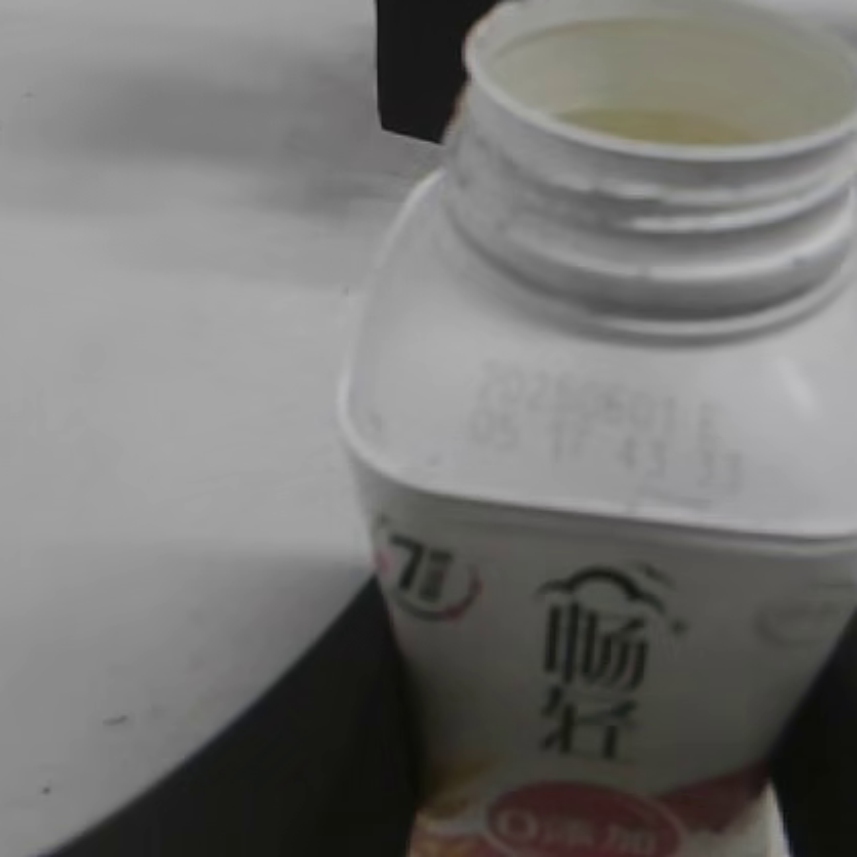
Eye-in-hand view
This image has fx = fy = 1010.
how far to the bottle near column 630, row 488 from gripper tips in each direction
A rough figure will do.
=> 0 centimeters right, 3 centimeters up, 3 centimeters back.
